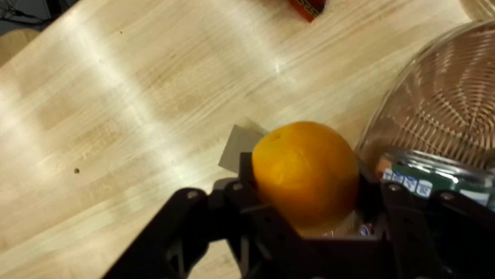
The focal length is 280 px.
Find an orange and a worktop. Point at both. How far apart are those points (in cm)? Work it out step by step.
Orange: at (306, 170), depth ≈ 12.3 cm
Worktop: at (185, 77), depth ≈ 28.2 cm
Difference in the image plane ≈ 11.5 cm
Depth difference = 28.2 − 12.3 = 15.9 cm
Straight-line distance = √(difference in the image plane² + depth difference²) = √(11.5² + 15.9²) = 19.6 cm
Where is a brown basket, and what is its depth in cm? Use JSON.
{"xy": [433, 97], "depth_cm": 22.2}
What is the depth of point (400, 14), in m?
0.22
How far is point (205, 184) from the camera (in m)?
0.29
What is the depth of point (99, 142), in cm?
32.0
